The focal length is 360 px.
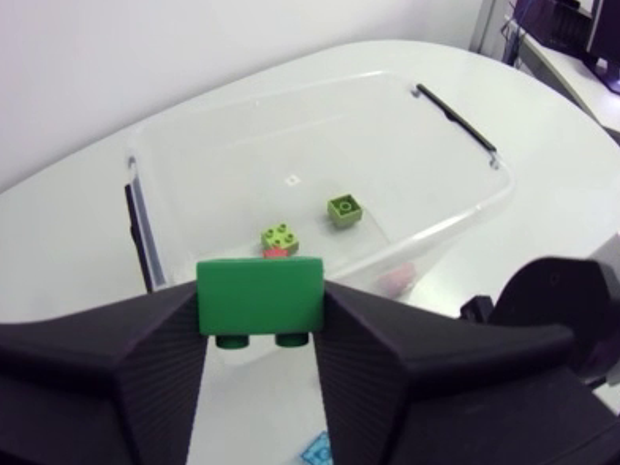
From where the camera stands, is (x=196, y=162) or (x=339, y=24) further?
(x=339, y=24)

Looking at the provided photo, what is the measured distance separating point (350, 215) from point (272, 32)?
433 millimetres

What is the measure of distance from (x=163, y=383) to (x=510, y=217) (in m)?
0.54

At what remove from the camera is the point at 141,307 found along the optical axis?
0.224 feet

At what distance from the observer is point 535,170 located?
55.5cm

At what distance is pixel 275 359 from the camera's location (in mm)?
337

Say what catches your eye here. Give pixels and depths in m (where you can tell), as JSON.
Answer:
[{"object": "clear container", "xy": [459, 136]}, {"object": "green brick", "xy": [261, 296], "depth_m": 0.093}]

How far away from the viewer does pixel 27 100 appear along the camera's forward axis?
14.49 inches

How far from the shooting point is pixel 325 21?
2.270ft

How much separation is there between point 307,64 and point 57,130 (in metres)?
0.50

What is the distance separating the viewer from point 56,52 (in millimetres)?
357

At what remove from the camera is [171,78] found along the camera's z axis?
53.5 centimetres

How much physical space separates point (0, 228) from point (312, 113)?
1.511 ft

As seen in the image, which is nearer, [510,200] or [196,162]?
[510,200]

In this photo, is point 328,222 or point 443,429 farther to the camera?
point 328,222

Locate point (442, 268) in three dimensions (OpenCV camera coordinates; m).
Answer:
(0.162, 0.046, 0.418)

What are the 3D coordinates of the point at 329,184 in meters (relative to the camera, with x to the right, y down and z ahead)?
(0.024, -0.056, 0.418)

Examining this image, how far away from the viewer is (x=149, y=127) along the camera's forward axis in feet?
0.84
